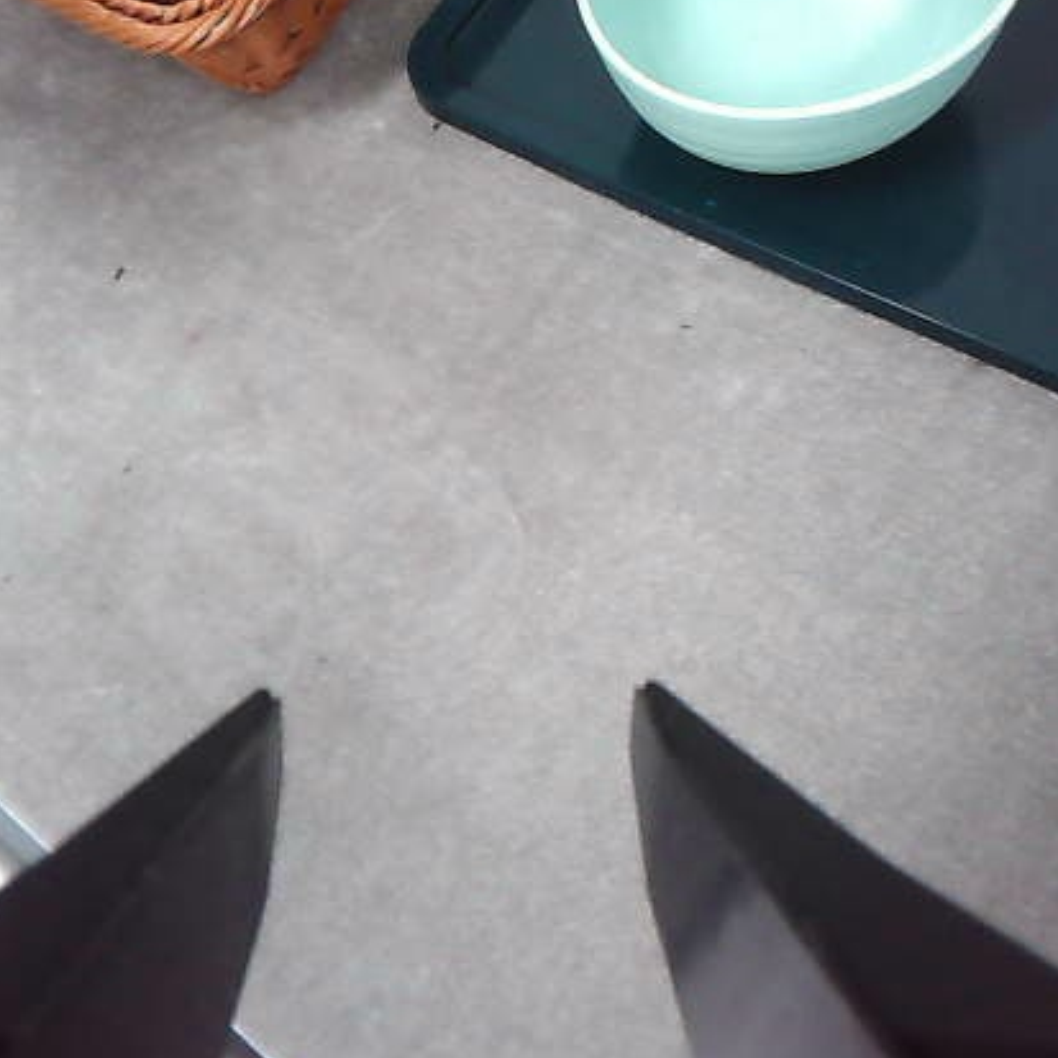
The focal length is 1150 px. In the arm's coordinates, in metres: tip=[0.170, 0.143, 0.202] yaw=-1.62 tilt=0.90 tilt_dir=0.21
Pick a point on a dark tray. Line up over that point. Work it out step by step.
Dark tray: pixel (1054, 231)
Where the gripper would land: (676, 919)
Gap right in the picture ≈ 0.119 m
Gap up in the picture ≈ 0.174 m
Picture right, in the arm's axes = (cos(yaw), sin(yaw)) = (cos(-1.62), sin(-1.62)) = (-0.049, -0.999)
Picture up, in the arm's axes = (-sin(yaw), cos(yaw)) = (0.999, -0.049)
Move = gap right · picture right + gap up · picture up = 0.119 · (-0.049, -0.999) + 0.174 · (0.999, -0.049) = (0.168, -0.127) m
Target = tip + move = (0.170, 0.143) + (0.168, -0.127) = (0.338, 0.016) m
Length of the move = √(0.168² + (-0.127)²) = 0.211 m
Already lined up (within 0.02 m)? 0.211 ≥ 0.02, so no
